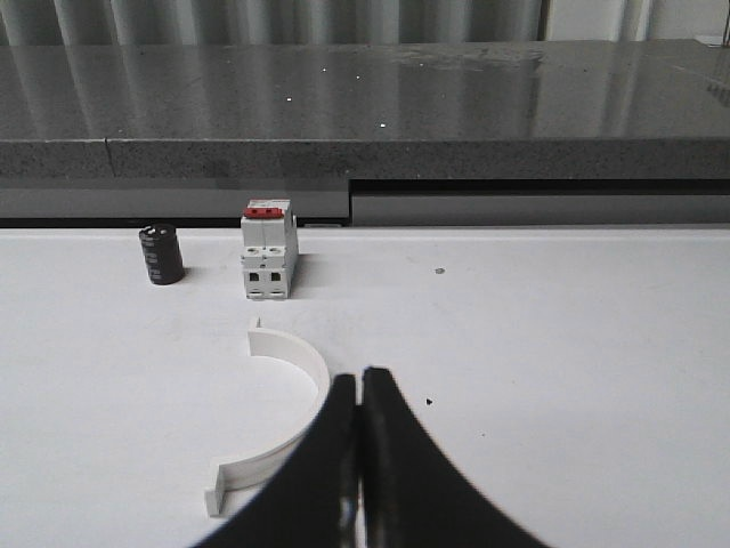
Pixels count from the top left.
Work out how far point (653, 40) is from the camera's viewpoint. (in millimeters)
Point (653, 40) sits about 1001 millimeters away.
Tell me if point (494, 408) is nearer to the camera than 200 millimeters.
No.
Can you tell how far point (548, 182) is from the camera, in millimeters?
I'd estimate 571 millimeters.
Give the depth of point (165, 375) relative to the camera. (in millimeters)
391 millimeters, roughly.
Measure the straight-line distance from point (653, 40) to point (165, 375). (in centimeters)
Best guess: 100.7 centimeters.
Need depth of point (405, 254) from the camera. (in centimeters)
Around 53.6 centimeters.
